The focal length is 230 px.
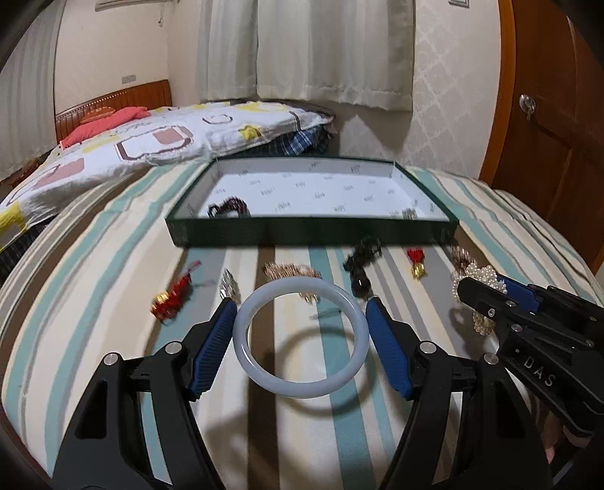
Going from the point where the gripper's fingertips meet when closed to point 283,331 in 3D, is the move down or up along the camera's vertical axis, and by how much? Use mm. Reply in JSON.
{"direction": "down", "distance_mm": 29}

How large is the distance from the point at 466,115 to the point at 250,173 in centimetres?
84.3

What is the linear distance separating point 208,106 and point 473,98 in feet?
4.81

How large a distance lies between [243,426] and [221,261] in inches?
5.93

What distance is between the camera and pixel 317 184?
1.197 ft

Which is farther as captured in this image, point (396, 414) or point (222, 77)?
point (222, 77)

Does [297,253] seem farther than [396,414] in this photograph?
Yes

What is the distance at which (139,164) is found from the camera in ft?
1.61

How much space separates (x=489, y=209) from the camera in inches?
13.91

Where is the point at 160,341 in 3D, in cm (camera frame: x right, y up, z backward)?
(-10.6, -7.4, -13.9)

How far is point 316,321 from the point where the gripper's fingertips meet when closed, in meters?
0.04

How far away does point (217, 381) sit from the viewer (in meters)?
0.12

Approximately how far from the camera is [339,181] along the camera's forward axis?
38.0 centimetres

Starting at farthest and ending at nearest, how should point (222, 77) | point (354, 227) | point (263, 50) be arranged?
point (222, 77)
point (263, 50)
point (354, 227)

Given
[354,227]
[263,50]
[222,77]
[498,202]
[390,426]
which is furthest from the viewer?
[222,77]

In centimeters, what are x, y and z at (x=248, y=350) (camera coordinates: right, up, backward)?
(-2.5, -5.1, -9.9)

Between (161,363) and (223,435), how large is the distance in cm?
7.7

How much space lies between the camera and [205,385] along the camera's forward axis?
0.218 ft

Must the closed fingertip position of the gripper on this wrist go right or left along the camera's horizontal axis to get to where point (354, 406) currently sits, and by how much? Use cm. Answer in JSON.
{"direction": "right", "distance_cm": 3.2}

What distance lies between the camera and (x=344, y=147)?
106.6 centimetres

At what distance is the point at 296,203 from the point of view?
311 millimetres

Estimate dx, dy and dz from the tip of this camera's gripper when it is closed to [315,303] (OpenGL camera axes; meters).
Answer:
(0.011, -0.013, -0.051)

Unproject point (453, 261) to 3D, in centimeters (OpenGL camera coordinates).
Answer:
(17.6, -2.1, -22.8)

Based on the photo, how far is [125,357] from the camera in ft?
0.40

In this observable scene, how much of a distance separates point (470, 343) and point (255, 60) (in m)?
1.54

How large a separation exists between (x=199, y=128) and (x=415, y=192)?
2.422ft

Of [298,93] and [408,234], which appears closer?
[408,234]
